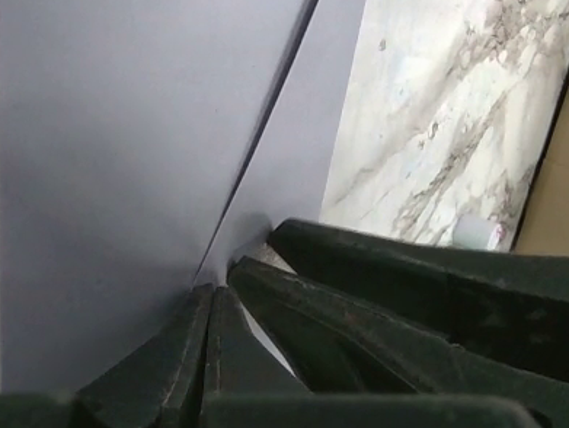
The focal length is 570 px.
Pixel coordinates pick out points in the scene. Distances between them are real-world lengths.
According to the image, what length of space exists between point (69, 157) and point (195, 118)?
0.111 feet

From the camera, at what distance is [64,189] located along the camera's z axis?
0.10 metres

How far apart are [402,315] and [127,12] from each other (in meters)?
0.10

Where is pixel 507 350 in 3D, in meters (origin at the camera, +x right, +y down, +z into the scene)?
(0.051, 0.031, 0.134)

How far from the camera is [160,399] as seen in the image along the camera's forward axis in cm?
7.6

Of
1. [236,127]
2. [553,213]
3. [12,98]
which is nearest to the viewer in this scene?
[12,98]

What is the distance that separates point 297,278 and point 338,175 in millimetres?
62

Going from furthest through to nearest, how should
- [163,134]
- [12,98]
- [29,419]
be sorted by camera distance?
[163,134], [12,98], [29,419]

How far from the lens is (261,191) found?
0.16 meters

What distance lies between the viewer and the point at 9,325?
0.341ft

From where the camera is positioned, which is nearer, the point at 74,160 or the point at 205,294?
the point at 74,160

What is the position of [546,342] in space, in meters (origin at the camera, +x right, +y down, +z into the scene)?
(0.056, 0.028, 0.126)

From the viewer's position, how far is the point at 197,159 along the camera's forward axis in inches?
5.24

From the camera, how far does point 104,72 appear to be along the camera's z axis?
0.342 feet

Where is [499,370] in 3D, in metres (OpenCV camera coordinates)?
(0.040, 0.029, 0.109)

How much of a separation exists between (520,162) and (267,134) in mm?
319

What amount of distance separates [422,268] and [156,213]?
6.3 centimetres

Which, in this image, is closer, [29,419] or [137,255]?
[29,419]

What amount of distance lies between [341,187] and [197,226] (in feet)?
0.24

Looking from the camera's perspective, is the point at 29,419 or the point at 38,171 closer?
the point at 29,419

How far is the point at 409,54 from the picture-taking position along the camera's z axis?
212 millimetres

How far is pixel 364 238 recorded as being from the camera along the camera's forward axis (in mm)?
150

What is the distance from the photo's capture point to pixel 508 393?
0.10 metres
